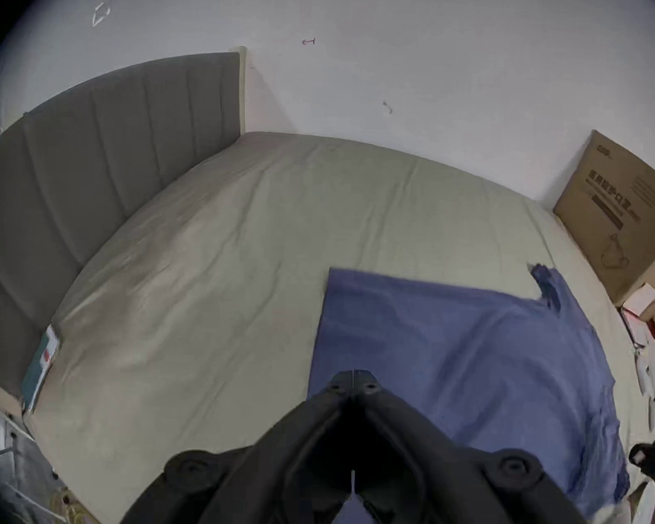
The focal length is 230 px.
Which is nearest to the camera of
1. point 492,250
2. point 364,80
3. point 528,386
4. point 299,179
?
point 528,386

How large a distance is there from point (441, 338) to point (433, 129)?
819 mm

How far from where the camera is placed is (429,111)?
0.71 m

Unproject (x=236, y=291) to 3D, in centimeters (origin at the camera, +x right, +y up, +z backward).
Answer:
(-13.1, -4.1, -32.1)

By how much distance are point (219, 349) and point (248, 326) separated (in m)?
0.05

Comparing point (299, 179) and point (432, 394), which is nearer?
point (432, 394)

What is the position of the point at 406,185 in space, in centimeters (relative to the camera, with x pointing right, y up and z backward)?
(21.5, 21.6, -61.0)

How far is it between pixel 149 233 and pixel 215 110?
512mm

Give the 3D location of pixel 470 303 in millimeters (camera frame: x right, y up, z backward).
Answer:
(234, -66, -333)

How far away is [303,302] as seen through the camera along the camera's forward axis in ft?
1.04

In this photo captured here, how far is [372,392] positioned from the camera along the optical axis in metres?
0.08

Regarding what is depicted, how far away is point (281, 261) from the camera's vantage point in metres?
0.37

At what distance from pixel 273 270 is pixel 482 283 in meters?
0.37

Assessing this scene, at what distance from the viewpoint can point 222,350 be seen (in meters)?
0.26

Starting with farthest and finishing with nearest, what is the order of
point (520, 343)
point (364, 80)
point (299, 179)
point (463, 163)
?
1. point (463, 163)
2. point (364, 80)
3. point (299, 179)
4. point (520, 343)

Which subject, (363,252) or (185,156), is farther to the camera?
(185,156)

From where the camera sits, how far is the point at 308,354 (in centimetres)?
26.5

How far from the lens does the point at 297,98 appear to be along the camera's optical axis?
2.579 ft

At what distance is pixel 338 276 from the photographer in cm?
35.3

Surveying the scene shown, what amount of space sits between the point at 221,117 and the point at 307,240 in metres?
0.66

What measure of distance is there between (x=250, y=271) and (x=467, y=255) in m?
0.41

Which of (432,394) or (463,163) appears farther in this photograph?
(463,163)

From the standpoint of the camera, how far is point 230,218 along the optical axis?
43.9 centimetres
